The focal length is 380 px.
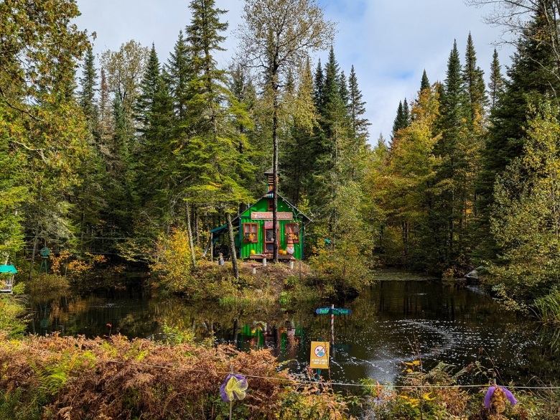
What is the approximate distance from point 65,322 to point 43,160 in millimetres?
10291

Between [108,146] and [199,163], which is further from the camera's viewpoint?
[108,146]

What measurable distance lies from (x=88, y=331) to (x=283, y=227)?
595 inches

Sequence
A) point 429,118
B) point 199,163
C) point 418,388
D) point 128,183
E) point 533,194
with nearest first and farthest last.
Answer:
point 418,388
point 533,194
point 199,163
point 128,183
point 429,118

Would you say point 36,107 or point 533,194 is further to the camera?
point 533,194

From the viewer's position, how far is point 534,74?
2006 cm

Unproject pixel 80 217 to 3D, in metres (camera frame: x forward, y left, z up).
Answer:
(31.62, 16.50, -0.65)

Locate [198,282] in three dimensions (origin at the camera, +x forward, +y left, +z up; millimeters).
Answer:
(23641, 5026, -4472)

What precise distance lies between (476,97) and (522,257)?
35.2 meters

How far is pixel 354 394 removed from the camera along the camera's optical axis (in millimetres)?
8414

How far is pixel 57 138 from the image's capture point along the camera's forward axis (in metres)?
9.42

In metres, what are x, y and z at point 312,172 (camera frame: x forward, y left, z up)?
(34.03, -2.90, 3.31)

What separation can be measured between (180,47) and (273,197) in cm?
1321

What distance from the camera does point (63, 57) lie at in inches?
371

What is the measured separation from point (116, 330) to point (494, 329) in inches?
574

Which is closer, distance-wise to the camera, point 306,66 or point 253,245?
point 306,66

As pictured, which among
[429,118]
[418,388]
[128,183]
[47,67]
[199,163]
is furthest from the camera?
[429,118]

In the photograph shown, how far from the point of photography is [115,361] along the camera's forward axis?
5.50 meters

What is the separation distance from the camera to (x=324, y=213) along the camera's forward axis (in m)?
28.2

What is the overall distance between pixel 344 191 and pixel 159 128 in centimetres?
1336

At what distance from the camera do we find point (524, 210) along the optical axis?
15.2 meters

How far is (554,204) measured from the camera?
47.7 ft

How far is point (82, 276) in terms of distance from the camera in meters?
30.8
